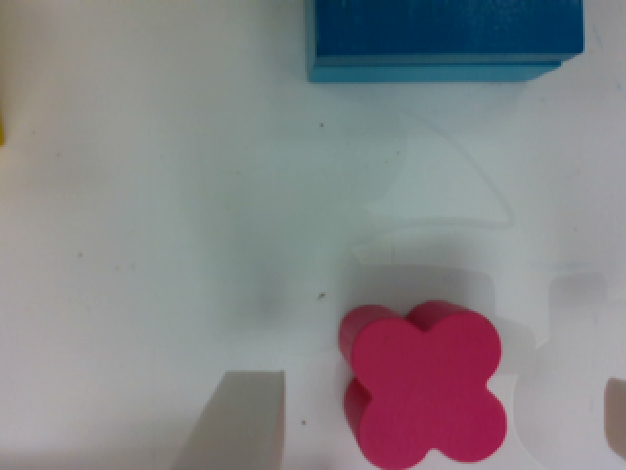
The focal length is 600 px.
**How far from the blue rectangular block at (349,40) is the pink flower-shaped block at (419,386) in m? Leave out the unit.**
0.08

